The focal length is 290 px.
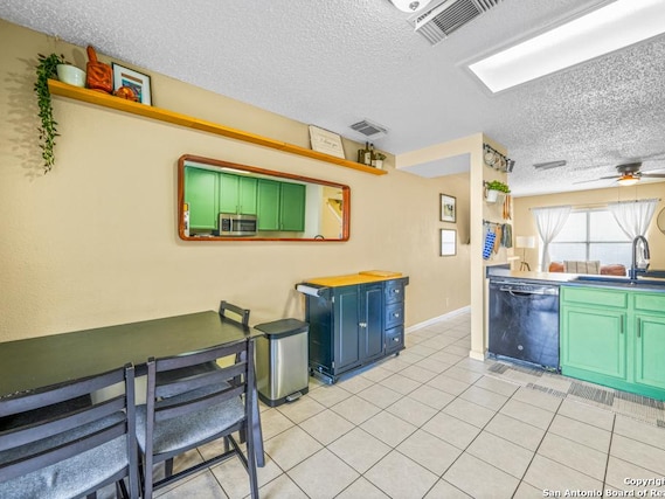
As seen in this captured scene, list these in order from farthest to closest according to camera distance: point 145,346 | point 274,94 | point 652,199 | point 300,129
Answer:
point 652,199 → point 300,129 → point 274,94 → point 145,346

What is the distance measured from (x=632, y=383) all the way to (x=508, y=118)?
263 cm

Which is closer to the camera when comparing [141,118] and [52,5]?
[52,5]

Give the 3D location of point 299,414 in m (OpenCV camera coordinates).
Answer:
(-0.26, 1.28, 2.27)

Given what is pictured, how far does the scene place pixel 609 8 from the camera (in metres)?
1.79

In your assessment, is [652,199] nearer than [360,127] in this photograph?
No

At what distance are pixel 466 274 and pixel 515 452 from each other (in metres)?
4.32

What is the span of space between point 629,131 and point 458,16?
3232mm

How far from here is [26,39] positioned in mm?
1702

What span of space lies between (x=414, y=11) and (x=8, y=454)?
2.70 metres

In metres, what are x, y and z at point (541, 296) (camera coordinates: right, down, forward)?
(2.10, 0.47, 2.99)

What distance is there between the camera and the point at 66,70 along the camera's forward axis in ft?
5.59

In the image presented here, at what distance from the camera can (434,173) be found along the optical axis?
444 centimetres

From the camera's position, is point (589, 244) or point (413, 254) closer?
point (413, 254)

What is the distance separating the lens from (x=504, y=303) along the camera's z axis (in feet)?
10.7

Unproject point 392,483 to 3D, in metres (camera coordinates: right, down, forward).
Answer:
(0.32, 1.28, 1.62)

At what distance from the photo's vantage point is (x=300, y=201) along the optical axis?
3.02 metres

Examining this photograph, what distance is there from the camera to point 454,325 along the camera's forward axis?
4.78 m

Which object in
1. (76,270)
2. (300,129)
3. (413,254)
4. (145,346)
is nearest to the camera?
(145,346)

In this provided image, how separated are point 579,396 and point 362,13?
335 centimetres

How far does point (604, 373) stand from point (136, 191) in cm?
418

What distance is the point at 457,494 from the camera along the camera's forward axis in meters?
1.54

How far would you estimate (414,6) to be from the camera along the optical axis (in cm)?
154
